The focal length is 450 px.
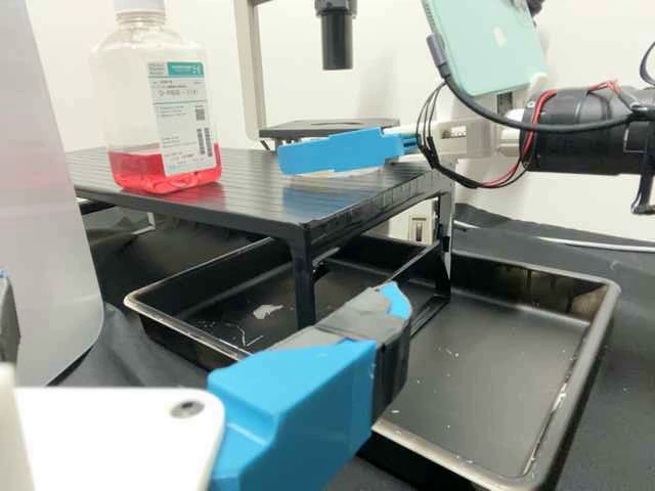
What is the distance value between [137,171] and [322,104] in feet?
1.921

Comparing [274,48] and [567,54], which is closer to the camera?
[567,54]

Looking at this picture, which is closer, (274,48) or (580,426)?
(580,426)

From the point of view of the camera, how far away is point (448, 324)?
43.7cm

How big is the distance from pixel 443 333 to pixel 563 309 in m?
0.121

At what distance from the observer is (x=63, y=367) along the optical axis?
391mm

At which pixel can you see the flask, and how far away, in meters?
[158, 101], 0.356 meters

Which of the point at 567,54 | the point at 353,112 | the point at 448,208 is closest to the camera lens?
the point at 448,208

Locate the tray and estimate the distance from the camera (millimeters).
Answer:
(511, 357), 385 millimeters

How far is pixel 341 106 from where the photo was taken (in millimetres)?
876

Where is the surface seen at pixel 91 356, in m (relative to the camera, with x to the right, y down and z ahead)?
(-0.209, 0.098, 0.413)

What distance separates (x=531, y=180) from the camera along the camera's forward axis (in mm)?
750

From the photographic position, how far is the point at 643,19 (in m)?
0.611

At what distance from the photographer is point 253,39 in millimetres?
680

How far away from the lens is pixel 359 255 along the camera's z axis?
1.932 feet

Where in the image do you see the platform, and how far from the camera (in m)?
[247, 189], 0.370 m

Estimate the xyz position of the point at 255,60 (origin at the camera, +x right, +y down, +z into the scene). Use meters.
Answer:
(-0.105, -0.279, 0.691)

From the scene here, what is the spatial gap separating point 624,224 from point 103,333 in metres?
0.709

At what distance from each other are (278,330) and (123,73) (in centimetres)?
25.8

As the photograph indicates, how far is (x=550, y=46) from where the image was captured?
681mm
